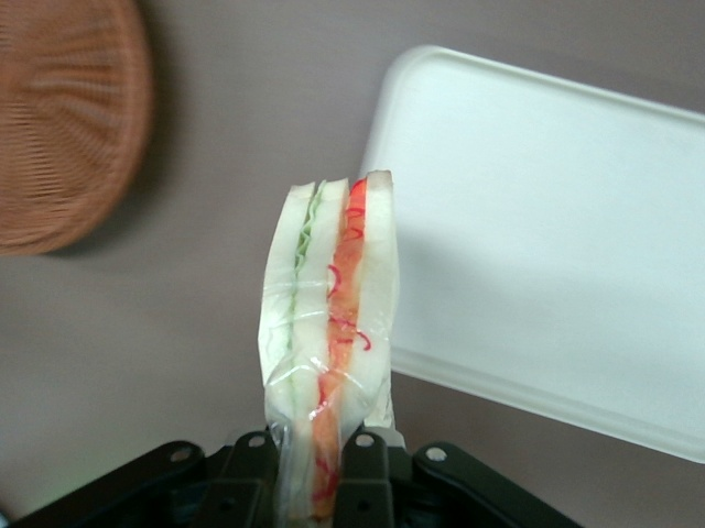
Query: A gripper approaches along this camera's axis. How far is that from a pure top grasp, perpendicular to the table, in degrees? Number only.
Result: 16
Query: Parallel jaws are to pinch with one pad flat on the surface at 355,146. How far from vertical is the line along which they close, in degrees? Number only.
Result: 0
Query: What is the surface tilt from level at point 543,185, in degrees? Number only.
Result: 0
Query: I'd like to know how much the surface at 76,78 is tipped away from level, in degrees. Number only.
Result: 2
